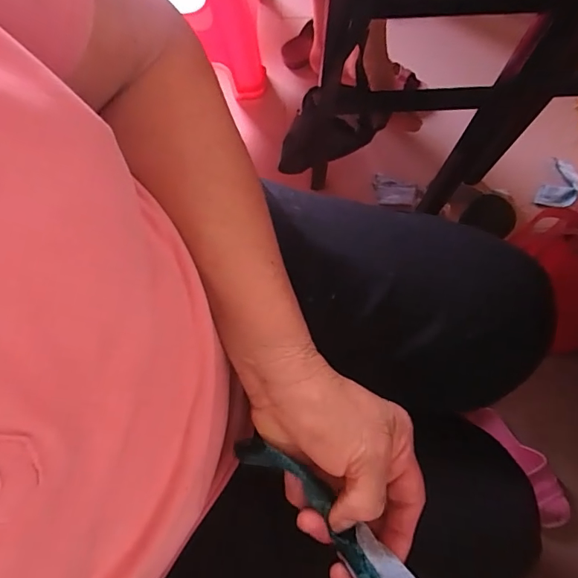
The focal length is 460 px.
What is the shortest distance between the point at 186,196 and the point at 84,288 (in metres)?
0.110

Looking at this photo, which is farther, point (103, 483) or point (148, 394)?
point (148, 394)

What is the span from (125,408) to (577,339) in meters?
0.872

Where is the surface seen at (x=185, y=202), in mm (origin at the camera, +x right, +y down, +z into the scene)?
(-60, -50, 266)

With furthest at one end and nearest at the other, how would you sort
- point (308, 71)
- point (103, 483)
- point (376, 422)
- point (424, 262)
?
point (308, 71) > point (424, 262) > point (376, 422) > point (103, 483)

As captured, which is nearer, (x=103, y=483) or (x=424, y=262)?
(x=103, y=483)

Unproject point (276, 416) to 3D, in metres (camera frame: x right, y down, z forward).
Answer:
(-0.007, 0.075, 0.267)

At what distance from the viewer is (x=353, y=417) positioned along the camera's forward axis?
0.844ft

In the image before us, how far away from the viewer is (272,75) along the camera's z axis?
1.170m

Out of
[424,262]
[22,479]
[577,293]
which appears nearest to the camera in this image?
[22,479]

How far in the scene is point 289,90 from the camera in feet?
3.814

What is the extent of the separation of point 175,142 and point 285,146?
2.040 feet

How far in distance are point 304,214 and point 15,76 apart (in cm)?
23.4

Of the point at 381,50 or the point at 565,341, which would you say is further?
the point at 381,50

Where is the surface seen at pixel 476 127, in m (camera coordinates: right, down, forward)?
(0.311, -0.267, 0.763)

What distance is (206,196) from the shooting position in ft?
0.872

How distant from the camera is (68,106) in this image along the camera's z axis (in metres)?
0.172

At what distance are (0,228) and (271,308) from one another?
0.497 ft

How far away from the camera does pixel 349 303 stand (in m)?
0.359

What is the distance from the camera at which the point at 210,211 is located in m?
0.266

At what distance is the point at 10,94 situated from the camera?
152 millimetres

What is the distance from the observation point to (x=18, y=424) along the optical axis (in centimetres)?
15.2

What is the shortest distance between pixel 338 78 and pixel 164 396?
0.648 metres
